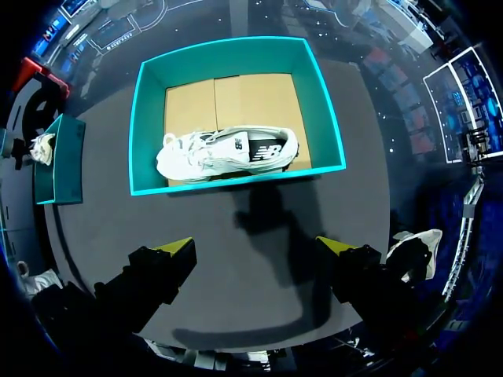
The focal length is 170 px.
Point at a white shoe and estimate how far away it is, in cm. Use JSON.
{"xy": [223, 153], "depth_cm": 27.5}
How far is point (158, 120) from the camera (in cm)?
34.0
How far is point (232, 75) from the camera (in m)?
0.379
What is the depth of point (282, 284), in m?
0.374
